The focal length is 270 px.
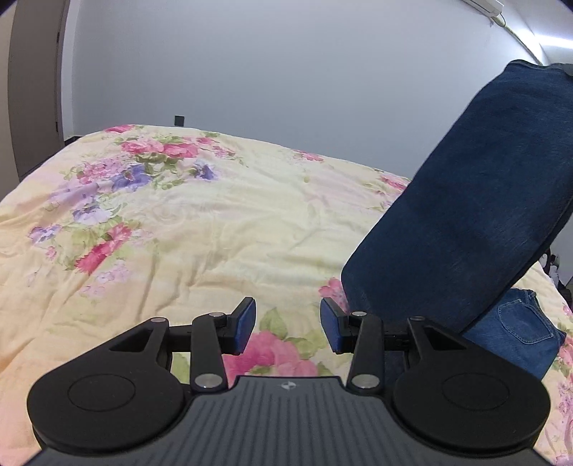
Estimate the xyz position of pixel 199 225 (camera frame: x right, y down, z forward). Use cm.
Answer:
(-15.5, -2.5, 44.8)

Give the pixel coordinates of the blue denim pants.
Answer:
(465, 229)

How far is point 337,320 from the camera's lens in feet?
0.34

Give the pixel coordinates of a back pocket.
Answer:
(519,329)

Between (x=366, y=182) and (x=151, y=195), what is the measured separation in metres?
0.59

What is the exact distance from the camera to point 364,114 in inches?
67.17

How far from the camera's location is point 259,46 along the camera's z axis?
58.86 inches

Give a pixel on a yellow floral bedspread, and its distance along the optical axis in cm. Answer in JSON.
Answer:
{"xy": [178, 222], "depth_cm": 43.7}

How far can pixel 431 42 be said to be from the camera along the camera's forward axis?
1290mm

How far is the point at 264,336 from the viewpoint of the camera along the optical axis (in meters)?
0.32

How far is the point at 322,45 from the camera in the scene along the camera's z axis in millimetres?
1452

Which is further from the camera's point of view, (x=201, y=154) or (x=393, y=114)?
(x=393, y=114)

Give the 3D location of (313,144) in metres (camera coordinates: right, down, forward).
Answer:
(0.193, -0.709, 1.890)

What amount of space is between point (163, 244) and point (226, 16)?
6.248ft

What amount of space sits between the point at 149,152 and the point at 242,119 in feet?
4.54

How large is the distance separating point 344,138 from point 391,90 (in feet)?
1.72

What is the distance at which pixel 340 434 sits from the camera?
0.04m

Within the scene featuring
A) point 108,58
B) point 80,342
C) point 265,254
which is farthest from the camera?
point 108,58

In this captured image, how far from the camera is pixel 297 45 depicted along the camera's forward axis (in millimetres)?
1470

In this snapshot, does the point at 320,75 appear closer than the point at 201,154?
No
